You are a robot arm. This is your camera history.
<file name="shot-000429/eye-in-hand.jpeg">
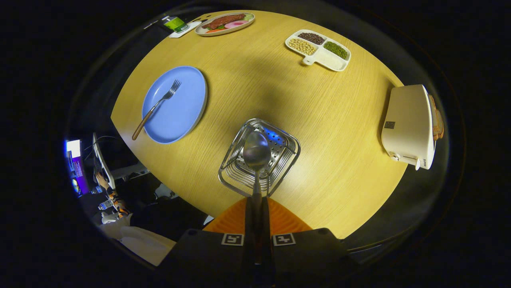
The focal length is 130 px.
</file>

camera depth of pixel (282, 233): 72 mm
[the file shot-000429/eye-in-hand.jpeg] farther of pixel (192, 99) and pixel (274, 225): Pixel (192, 99)
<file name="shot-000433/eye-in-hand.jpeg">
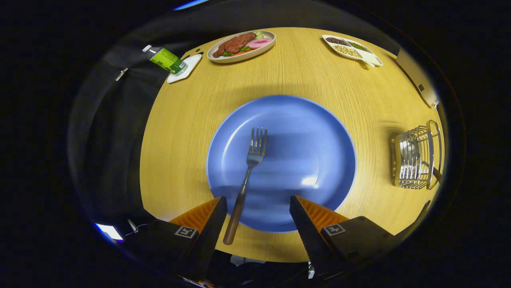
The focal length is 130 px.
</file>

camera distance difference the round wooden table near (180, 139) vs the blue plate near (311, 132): 69 mm
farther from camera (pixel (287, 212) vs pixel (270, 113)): Pixel (270, 113)
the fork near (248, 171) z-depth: 185 mm
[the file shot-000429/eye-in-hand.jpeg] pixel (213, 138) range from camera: 253 mm
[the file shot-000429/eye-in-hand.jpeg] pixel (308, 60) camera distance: 200 mm
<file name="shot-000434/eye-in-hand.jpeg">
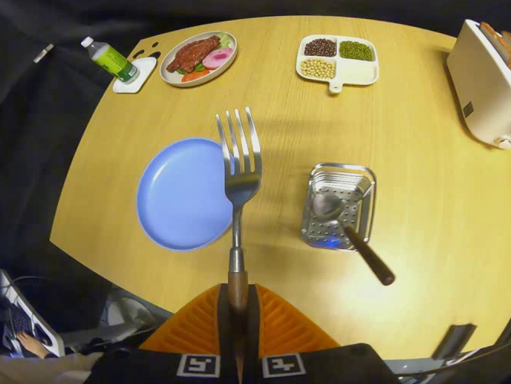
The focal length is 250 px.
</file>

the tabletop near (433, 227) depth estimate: 294 mm
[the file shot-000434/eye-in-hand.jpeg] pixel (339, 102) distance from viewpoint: 390 mm
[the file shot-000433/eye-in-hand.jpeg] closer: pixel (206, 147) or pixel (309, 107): Pixel (309, 107)
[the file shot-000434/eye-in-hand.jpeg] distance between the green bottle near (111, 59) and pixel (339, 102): 552 mm
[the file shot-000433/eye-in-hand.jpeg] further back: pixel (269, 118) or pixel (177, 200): Pixel (177, 200)
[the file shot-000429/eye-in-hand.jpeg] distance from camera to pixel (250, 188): 262 mm
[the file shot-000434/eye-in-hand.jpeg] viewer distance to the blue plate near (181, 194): 415 mm
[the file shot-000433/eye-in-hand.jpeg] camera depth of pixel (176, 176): 231 mm
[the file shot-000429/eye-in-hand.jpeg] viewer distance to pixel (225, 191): 268 mm
